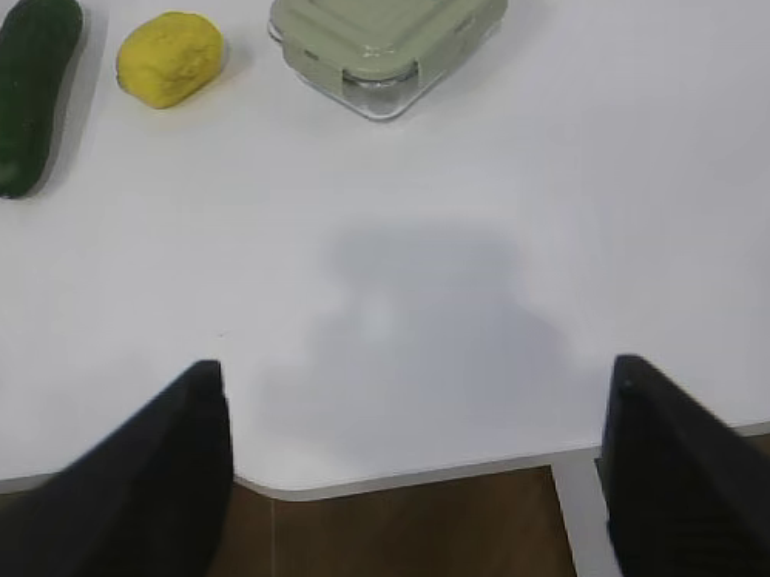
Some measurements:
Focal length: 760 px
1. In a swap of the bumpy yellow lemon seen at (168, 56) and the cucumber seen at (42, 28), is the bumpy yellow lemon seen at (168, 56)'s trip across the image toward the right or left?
Left.
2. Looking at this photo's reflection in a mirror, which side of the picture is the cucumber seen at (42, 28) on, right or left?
Right.
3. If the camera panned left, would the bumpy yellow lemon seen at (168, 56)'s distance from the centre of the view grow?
No.
